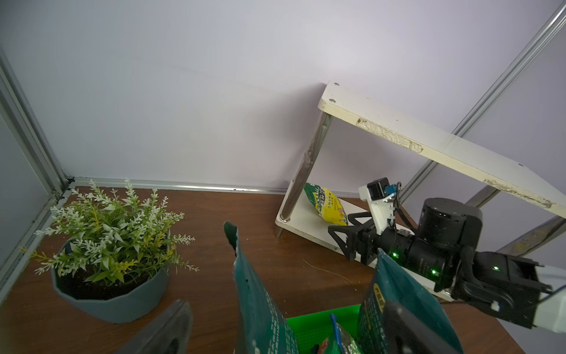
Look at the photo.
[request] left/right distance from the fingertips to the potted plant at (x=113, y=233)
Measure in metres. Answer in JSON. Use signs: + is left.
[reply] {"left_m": 0.21}
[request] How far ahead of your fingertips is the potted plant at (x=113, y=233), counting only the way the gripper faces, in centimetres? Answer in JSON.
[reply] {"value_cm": 13}
